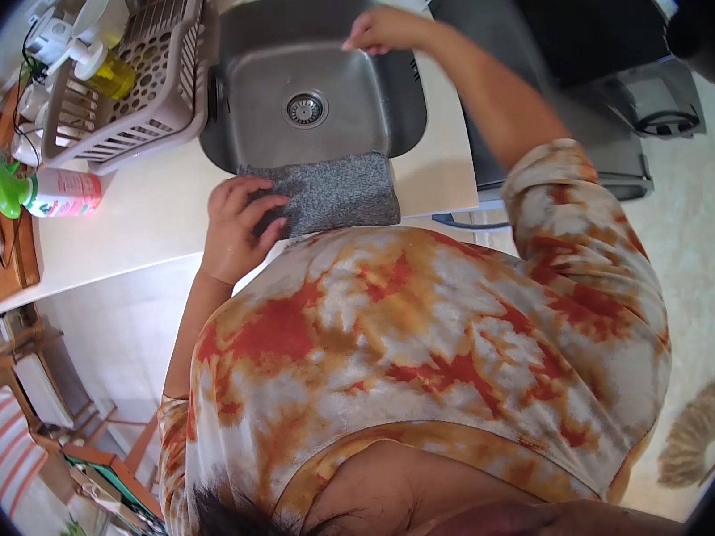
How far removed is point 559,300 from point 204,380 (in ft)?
0.854

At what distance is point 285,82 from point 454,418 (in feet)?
2.269

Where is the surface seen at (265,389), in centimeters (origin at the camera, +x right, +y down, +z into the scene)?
(-6.0, 7.9, 16.0)

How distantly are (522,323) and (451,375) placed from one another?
55 millimetres

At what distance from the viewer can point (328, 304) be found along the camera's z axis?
19.5cm

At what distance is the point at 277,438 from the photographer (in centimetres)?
13.9

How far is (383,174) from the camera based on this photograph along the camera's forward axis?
1.309 ft

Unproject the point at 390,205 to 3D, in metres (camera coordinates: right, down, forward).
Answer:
(0.051, -0.094, 0.406)

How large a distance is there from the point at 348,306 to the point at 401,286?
3.8 cm

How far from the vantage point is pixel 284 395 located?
6.19 inches

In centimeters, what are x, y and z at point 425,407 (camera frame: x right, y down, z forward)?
(3.8, 7.7, 13.4)

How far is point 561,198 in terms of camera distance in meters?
0.182

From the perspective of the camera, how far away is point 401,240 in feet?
0.673

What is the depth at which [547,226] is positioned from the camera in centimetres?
18.6

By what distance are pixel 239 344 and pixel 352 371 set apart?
8.6 centimetres

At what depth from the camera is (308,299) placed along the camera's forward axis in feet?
0.679

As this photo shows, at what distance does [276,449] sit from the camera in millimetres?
134
